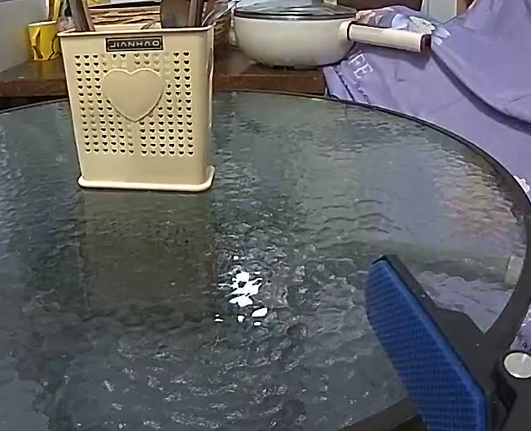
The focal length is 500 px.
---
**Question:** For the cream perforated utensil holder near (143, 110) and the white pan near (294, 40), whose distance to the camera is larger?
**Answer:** The white pan

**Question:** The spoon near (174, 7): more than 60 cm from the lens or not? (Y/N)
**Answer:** N

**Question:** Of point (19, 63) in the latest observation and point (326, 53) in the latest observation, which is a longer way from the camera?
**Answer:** Point (19, 63) in the latest observation

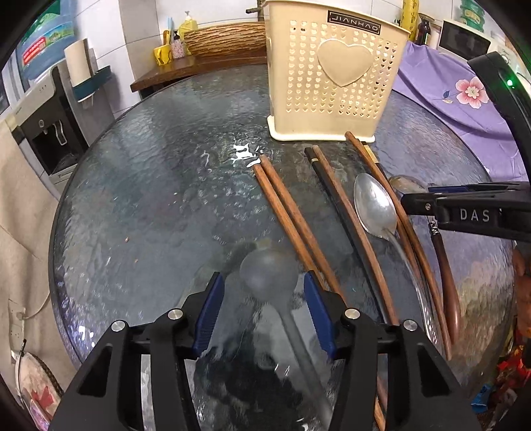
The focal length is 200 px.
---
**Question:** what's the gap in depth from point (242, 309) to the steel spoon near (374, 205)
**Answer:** Around 2.1 cm

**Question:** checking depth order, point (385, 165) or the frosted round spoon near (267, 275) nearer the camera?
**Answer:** The frosted round spoon near (267, 275)

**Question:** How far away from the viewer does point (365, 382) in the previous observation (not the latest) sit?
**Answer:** Around 26.3 cm

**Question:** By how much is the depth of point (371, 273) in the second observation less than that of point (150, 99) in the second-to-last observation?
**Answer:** 31.1 cm

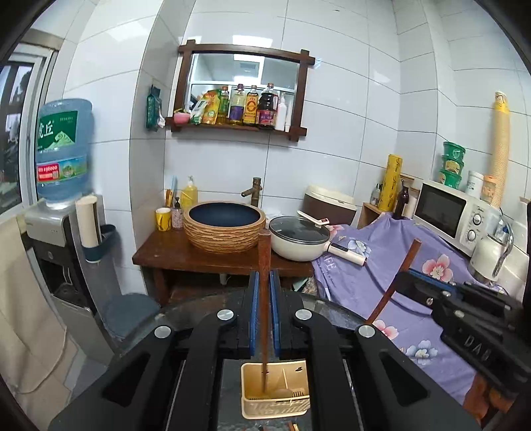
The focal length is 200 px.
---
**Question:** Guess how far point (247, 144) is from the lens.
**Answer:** Around 106.6 cm

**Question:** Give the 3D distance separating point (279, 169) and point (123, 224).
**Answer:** Around 86.7 cm

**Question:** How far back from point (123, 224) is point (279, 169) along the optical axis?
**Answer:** Around 40.1 cm

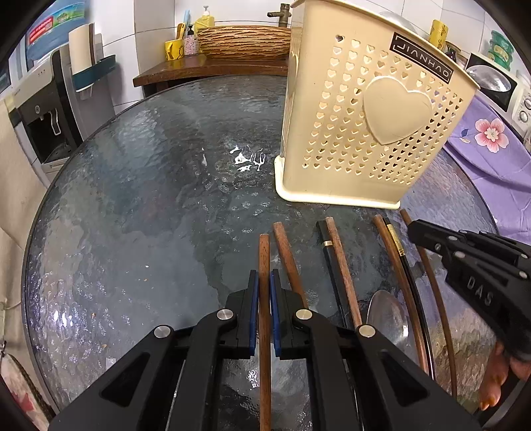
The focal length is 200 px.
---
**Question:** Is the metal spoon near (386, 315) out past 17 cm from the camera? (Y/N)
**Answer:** N

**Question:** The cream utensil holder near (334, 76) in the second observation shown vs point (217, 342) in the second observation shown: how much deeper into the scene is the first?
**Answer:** Around 3.9 cm

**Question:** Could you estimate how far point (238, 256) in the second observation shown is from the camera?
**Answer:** Around 14.1 cm

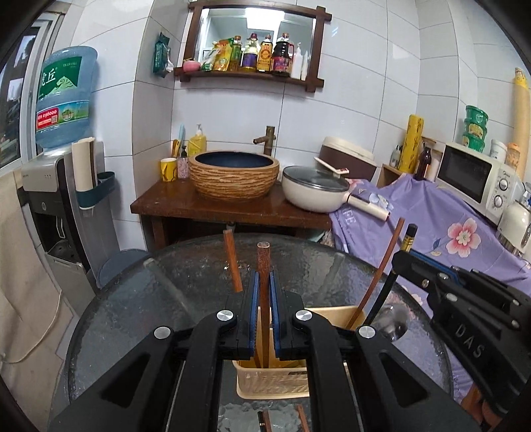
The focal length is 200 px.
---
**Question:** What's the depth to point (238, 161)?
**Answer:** Around 95.9 cm

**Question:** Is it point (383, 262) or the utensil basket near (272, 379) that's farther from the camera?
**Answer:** Point (383, 262)

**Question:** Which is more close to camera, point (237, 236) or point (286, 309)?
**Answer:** Point (286, 309)

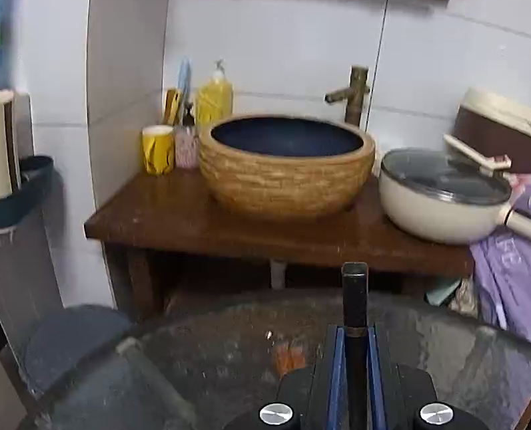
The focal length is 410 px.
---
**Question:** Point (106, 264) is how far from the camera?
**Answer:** Around 91.3 cm

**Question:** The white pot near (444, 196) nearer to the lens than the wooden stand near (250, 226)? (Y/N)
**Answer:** Y

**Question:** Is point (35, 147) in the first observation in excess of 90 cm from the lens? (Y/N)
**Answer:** N

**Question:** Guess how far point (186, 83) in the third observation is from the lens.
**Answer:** Around 87.2 cm

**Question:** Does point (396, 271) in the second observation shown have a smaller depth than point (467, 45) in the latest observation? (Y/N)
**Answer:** Y

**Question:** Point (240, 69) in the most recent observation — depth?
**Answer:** Around 107.5 cm

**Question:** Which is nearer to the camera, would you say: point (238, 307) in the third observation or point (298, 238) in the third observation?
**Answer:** Point (238, 307) in the third observation

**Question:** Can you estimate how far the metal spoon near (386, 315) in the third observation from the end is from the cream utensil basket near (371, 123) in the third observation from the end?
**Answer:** Around 13.5 cm

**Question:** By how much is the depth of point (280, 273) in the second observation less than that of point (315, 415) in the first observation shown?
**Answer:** 10.8 cm

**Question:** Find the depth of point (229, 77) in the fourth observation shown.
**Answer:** Around 39.8 cm

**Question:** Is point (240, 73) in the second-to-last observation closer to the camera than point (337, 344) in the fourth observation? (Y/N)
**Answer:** N

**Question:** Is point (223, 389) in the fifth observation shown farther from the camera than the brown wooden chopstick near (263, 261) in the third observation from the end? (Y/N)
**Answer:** Y

